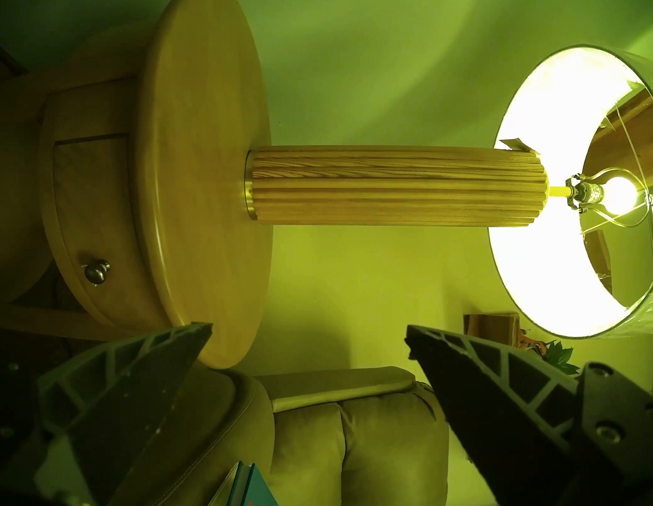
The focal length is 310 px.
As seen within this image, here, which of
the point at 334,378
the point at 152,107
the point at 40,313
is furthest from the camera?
the point at 334,378

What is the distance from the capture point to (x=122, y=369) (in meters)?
0.074

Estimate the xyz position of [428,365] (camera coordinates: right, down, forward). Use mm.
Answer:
(32, 35, 94)

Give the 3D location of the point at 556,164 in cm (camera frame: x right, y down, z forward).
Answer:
(51.7, -19.5, 63.5)

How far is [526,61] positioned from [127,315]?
876mm

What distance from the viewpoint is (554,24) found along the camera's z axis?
0.486 meters

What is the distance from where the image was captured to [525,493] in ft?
0.180

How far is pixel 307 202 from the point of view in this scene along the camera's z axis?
42.2cm

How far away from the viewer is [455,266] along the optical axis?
1287mm

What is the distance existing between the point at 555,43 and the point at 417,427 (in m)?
0.919

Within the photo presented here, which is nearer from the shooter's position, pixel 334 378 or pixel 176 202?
pixel 176 202

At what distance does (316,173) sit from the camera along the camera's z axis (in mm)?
412

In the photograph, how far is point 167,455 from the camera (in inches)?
12.72

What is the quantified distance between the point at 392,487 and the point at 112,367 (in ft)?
2.656

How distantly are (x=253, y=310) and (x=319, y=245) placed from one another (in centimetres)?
82.9

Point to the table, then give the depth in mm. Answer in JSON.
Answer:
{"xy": [205, 154], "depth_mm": 274}

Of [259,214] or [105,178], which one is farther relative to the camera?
[259,214]

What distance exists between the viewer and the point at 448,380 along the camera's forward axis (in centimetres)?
8.3
